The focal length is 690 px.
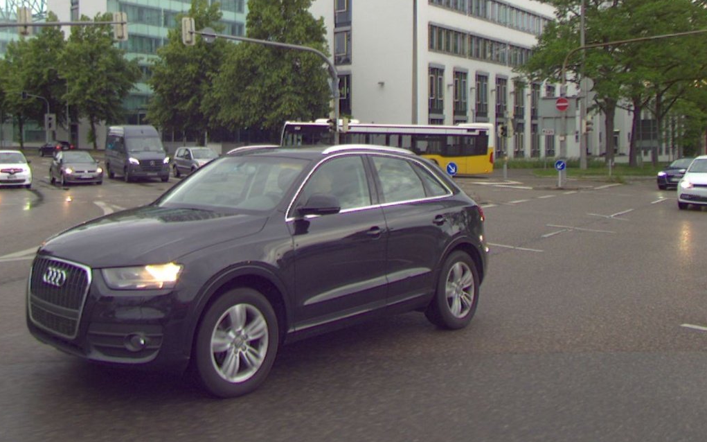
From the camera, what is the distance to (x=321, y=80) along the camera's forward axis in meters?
46.7

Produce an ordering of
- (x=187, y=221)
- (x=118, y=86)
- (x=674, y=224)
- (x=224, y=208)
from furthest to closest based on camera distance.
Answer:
(x=118, y=86) > (x=674, y=224) > (x=224, y=208) > (x=187, y=221)

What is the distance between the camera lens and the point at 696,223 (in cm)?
1588

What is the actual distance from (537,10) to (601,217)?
57835 mm

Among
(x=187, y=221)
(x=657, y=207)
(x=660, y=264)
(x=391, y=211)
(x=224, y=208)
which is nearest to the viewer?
(x=187, y=221)

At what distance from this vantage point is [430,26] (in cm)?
5294

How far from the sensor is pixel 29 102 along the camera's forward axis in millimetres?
67445

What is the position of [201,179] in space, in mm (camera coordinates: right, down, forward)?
(-1341, -337, 5947)

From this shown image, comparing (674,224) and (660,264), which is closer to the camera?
(660,264)

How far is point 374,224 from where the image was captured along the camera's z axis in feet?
17.5

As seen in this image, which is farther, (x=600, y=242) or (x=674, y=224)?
(x=674, y=224)

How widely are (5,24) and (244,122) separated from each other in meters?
26.9

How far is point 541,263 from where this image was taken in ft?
33.4

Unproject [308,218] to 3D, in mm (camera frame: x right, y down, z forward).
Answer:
(-323, -15, 4878)

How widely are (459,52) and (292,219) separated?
56.9 m

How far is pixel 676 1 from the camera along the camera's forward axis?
4675 cm

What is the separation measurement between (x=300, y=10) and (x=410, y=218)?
45550 mm

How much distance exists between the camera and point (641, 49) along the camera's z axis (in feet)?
165

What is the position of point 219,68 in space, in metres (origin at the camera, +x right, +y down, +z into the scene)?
(-10.78, -11.73, 53.85)

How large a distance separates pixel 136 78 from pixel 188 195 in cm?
6426

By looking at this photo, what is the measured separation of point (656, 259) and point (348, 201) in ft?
23.4

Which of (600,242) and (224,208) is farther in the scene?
(600,242)

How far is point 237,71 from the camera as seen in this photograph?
48262mm
